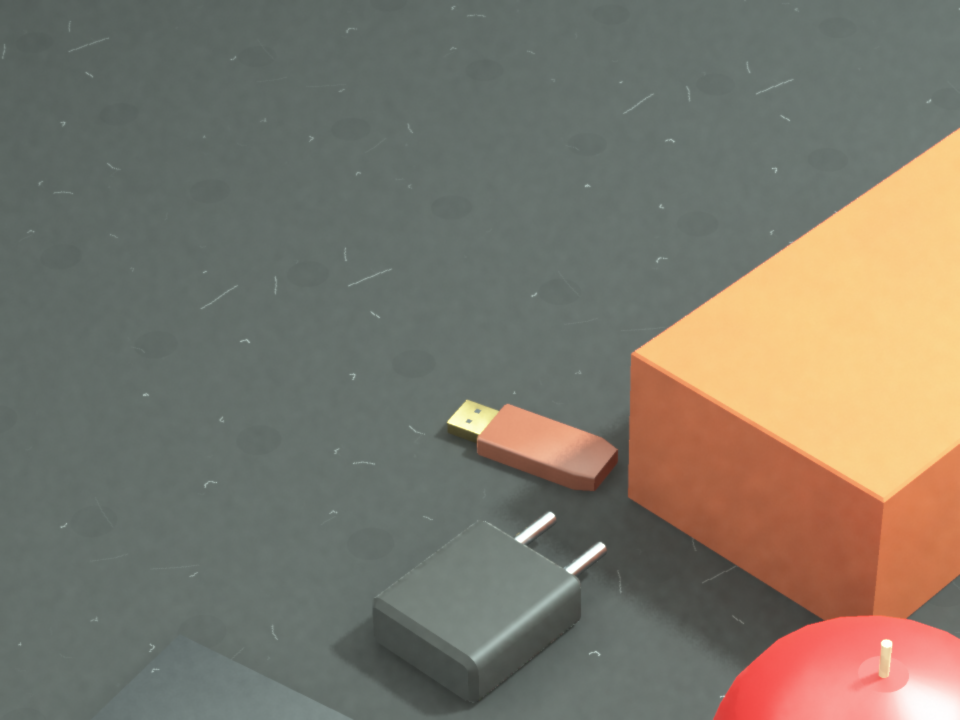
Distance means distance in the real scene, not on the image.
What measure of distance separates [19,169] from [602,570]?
0.905ft

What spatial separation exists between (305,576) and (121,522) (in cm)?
6.0

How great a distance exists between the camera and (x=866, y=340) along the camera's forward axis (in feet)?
2.631

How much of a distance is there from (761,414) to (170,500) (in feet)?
0.590

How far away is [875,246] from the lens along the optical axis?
0.835 metres

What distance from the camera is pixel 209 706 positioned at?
0.768 meters

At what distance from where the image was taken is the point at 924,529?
0.777 meters

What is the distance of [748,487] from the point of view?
0.791m

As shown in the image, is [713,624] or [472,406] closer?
[713,624]

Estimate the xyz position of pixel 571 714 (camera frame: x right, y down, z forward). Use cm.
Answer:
(2.5, 9.5, 77.0)

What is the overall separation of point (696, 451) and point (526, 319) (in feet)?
0.385

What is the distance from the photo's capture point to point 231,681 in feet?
2.543

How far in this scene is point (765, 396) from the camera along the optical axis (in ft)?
2.572

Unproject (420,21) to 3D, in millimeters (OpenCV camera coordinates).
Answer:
(-22, -122, 1035)

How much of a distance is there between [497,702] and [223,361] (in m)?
0.169

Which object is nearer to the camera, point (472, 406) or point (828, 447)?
point (828, 447)

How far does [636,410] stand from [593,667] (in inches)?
3.01

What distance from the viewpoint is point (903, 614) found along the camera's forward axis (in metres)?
0.792

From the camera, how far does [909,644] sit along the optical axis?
68.3 cm

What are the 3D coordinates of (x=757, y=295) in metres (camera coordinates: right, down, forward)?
(0.079, -0.018, 0.818)
